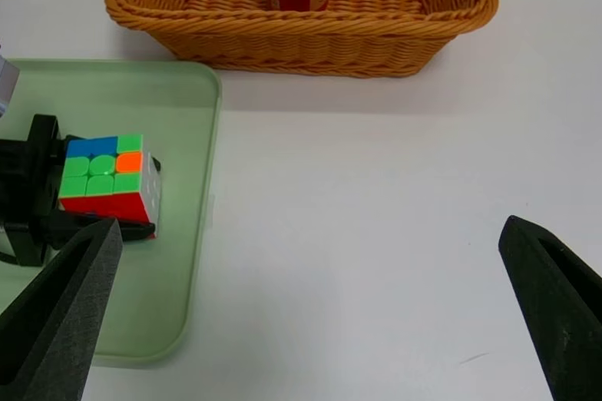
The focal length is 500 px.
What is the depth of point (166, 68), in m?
0.452
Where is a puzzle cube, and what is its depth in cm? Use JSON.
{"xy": [110, 183], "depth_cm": 34.7}
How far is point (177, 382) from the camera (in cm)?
34.7
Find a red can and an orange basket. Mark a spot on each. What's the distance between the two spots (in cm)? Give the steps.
Red can: at (301, 0), depth ≈ 42.9 cm
Orange basket: at (393, 18), depth ≈ 35.6 cm
Difference across the image ≈ 7.9 cm
Depth difference = 42.9 - 35.6 = 7.3 cm
Distance = √(difference across the image² + depth difference²) = √(7.9² + 7.3²) = 10.8 cm
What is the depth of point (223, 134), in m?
0.431
